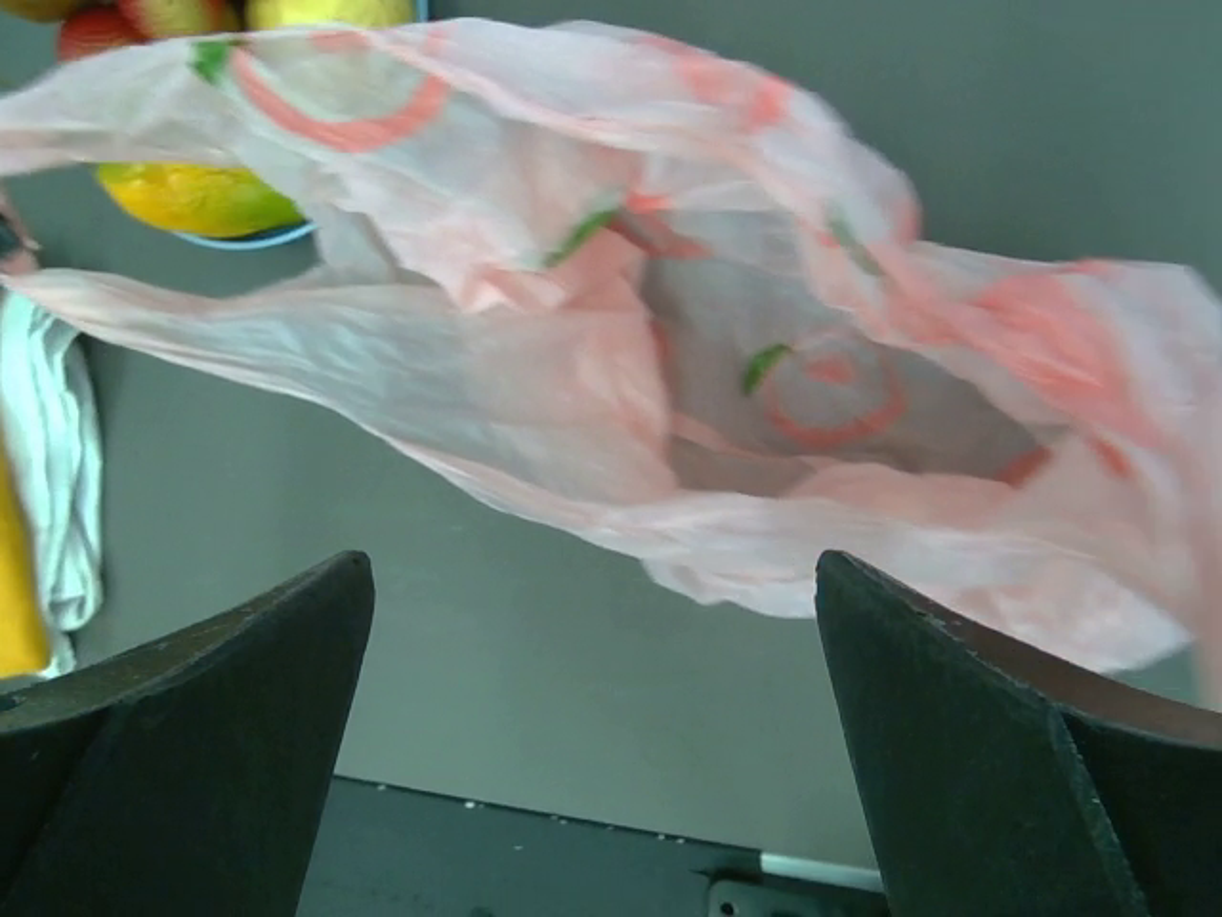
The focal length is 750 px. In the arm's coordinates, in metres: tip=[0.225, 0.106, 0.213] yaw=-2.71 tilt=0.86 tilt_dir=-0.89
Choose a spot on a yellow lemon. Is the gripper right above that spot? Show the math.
Yellow lemon: at (167, 195)
Where the gripper would land: (690, 509)
Gap right in the image ≈ -0.243 m
Gap up in the image ≈ 0.133 m
Image right, in the arm's axes = (cos(yaw), sin(yaw)) = (cos(-2.71), sin(-2.71)) = (-0.908, -0.418)
Image up, in the arm's axes = (-sin(yaw), cos(yaw)) = (0.418, -0.908)
Move = gap right × image right + gap up × image up = -0.243 × (-0.908, -0.418) + 0.133 × (0.418, -0.908) = (0.276, -0.019) m
Goal = tip + move = (0.225, 0.106) + (0.276, -0.019) = (0.501, 0.087) m
Distance to move = √(0.276² + (-0.019)²) = 0.277 m
Lined up (within 0.02 m)? 0.277 ≥ 0.02, so no
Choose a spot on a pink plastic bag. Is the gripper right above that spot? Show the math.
Pink plastic bag: at (621, 287)
Where the gripper would land: (690, 509)
Gap right in the image ≈ -0.041 m
Gap up in the image ≈ 0.088 m
Image right, in the arm's axes = (cos(yaw), sin(yaw)) = (cos(-2.71), sin(-2.71)) = (-0.908, -0.418)
Image up, in the arm's axes = (-sin(yaw), cos(yaw)) = (0.418, -0.908)
Move = gap right × image right + gap up × image up = -0.041 × (-0.908, -0.418) + 0.088 × (0.418, -0.908) = (0.074, -0.063) m
Goal = tip + move = (0.225, 0.106) + (0.074, -0.063) = (0.299, 0.043) m
Distance to move = √(0.074² + (-0.063)²) = 0.097 m
Lined up (within 0.02 m)? 0.097 ≥ 0.02, so no
